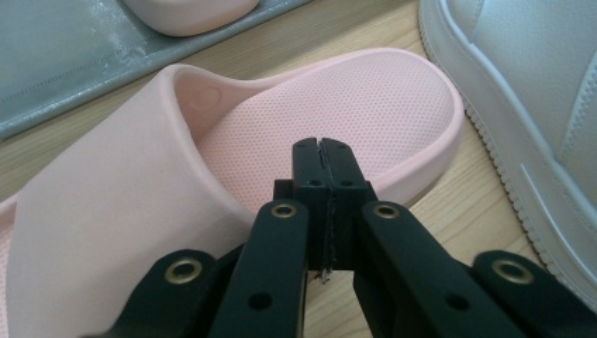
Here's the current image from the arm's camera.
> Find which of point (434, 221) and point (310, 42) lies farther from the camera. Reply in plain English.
Of point (434, 221) and point (310, 42), the more distant from the viewpoint is point (310, 42).
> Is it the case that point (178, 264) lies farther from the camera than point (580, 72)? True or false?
false
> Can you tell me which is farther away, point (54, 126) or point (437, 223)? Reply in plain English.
Between point (54, 126) and point (437, 223), the one lying at greater depth is point (54, 126).
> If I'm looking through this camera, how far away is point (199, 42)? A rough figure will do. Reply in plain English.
The camera's distance to point (199, 42) comes out to 21 centimeters.
